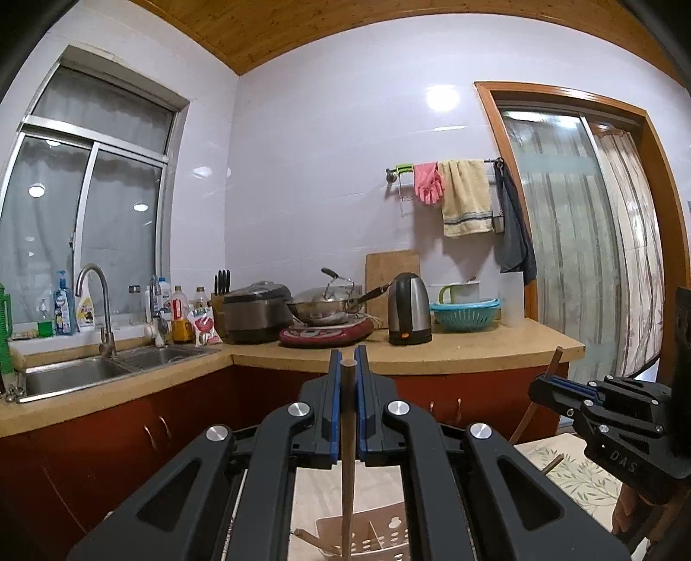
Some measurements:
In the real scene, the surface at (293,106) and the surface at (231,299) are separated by 132.1 centimetres, point to point.
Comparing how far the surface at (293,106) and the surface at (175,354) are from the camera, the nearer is the surface at (175,354).
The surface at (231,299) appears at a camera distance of 101.5 centimetres.
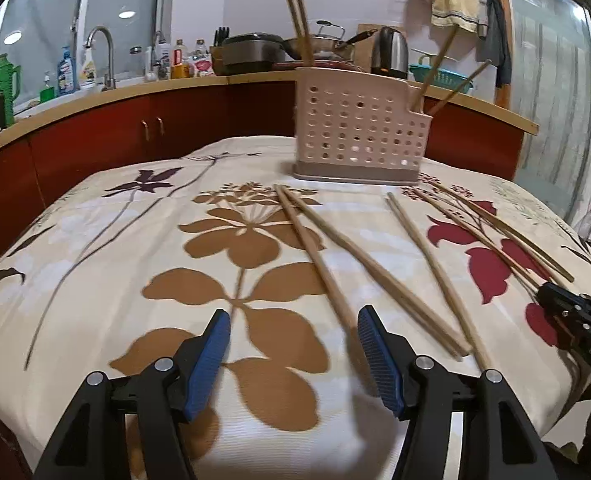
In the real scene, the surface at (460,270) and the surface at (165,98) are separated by 89.2 centimetres, point to point.
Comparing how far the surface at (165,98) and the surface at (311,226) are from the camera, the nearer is the surface at (311,226).
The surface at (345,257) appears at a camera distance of 19.2 centimetres.
